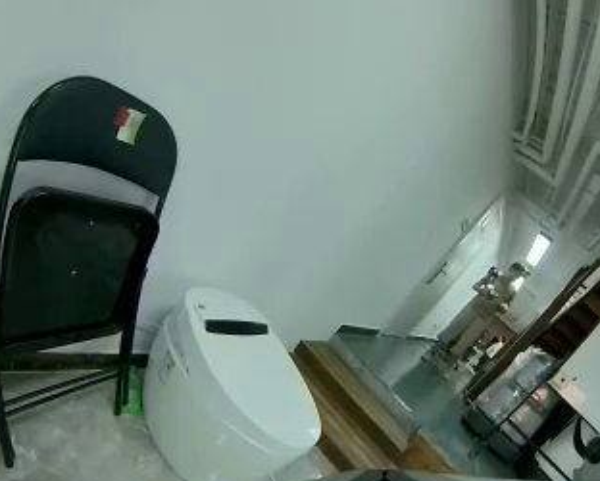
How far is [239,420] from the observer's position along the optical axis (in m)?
0.710

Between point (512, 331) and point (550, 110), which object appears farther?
point (512, 331)

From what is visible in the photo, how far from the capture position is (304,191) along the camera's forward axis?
4.253 feet

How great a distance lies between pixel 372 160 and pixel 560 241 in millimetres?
3245

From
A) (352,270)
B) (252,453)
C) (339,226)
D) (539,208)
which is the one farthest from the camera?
(539,208)

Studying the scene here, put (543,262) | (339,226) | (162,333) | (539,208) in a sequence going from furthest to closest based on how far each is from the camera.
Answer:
(543,262)
(539,208)
(339,226)
(162,333)

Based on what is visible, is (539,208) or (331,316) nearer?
(331,316)

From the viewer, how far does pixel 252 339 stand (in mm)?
1030

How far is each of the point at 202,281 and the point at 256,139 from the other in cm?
58.9

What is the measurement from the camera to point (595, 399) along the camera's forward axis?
4.007ft

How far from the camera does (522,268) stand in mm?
3703

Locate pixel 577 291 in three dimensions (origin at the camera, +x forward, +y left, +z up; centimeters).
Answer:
(236.1, -315.0, -38.0)

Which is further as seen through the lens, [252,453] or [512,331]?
[512,331]

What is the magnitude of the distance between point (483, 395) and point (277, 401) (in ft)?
8.322

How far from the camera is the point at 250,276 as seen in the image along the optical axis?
1377 millimetres

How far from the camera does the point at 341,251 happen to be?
1695 mm

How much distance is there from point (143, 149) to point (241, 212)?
45.4cm

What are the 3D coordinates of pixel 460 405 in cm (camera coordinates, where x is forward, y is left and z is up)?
(253.1, -175.8, -179.5)

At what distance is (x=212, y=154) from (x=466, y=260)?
10.946 feet

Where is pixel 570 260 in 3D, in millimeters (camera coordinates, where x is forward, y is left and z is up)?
(2936, -3622, -30)

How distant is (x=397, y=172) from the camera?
1.581 meters

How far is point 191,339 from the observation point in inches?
33.59

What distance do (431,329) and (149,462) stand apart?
4.259 metres
